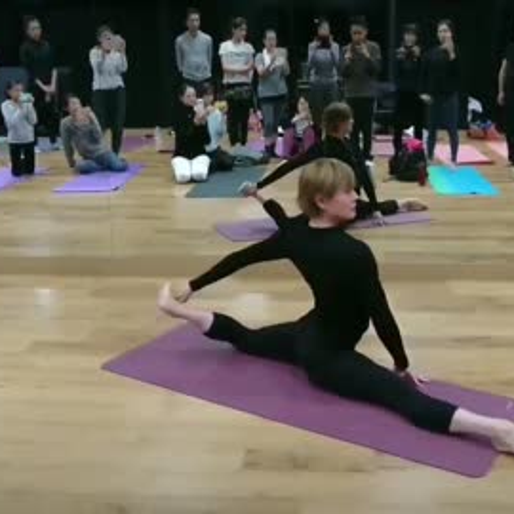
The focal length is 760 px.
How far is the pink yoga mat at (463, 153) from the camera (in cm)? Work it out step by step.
Endpoints: (434, 157), (490, 158)
Actual size: about 34.4 cm
Apparent size = sqrt((490 - 434)^2 + (158 - 157)^2) = 56 px
Distance from the camera = focal length * actual size / apparent size = 760 * 34.4 / 56 = 466.9 cm
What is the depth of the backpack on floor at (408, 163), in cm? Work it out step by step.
Endpoints: (408, 136), (408, 182)
Actual size: about 28.5 cm
Apparent size = 182 - 136 = 46 px
Distance from the camera = focal length * actual size / apparent size = 760 * 28.5 / 46 = 470.9 cm
